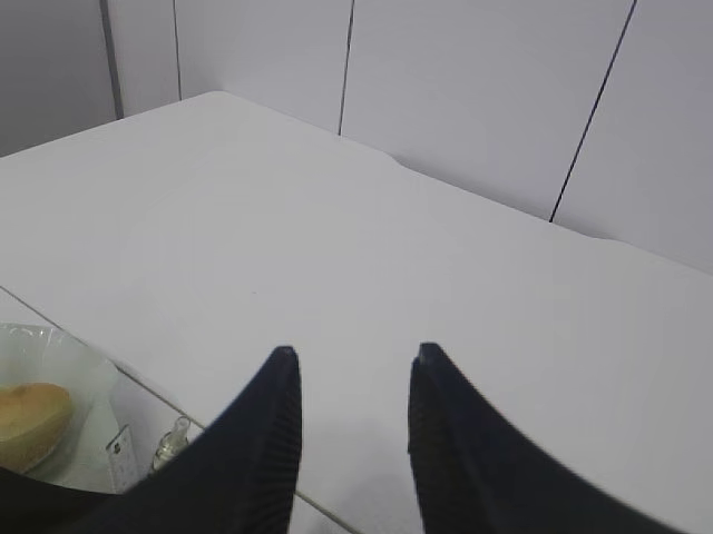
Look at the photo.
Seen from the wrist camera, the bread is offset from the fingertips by 22.7 cm to the left.
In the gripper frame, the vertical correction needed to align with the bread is 20.2 cm down.
